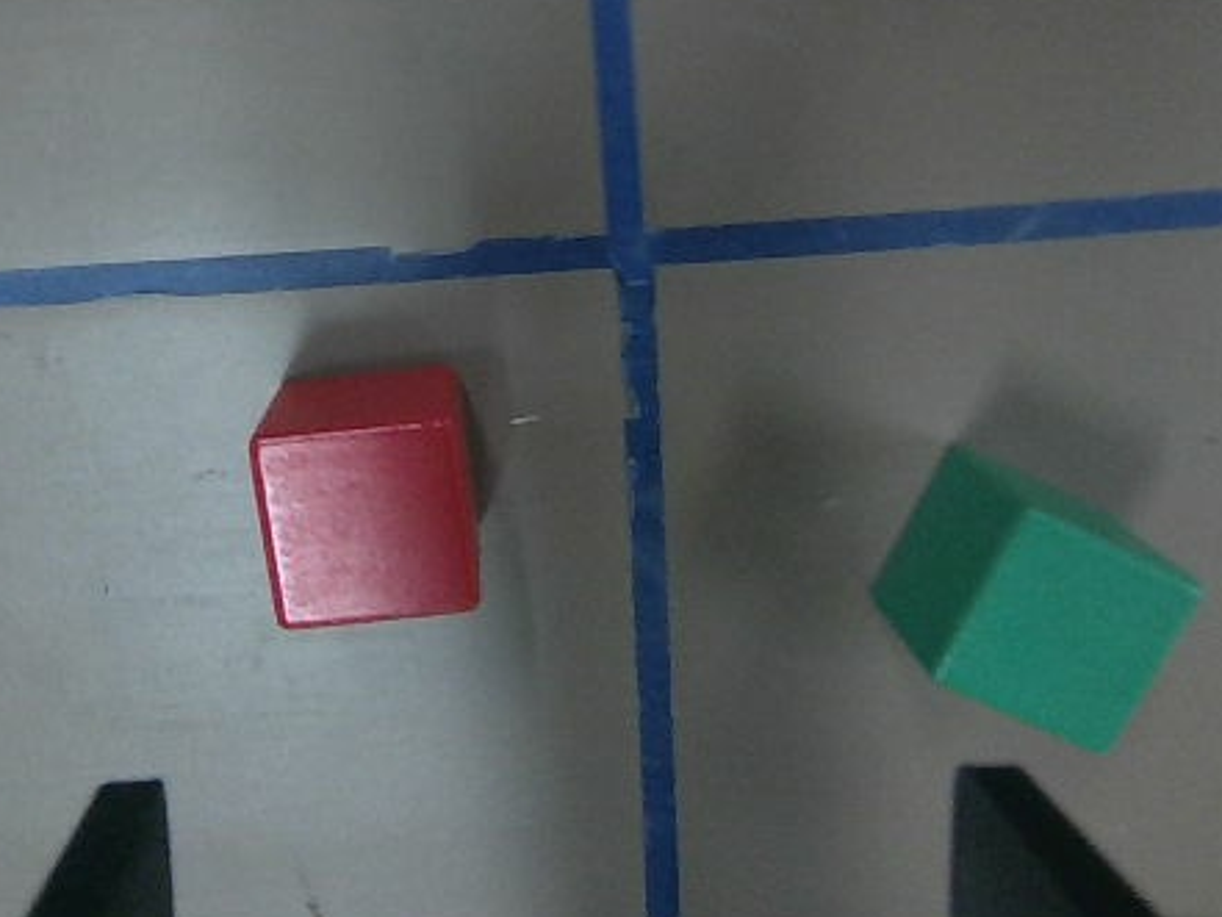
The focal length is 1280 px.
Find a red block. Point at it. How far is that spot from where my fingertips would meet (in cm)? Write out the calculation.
Where the fingertips would meet: at (550, 799), depth ≈ 16.0 cm
Red block: at (361, 458), depth ≈ 26.4 cm
Forward = object depth - fingertip depth = 26.4 - 16.0 = 10.4 cm
Right of the fingertips ≈ -3.1 cm
Down from the fingertips ≈ -3.3 cm
Distance = √(forward² + right² + down²) = √(10.4² + (-3.1)² + (-3.3)²) = 11.3 cm
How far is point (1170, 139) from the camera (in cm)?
28.9
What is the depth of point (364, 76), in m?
0.286
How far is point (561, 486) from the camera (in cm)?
30.8
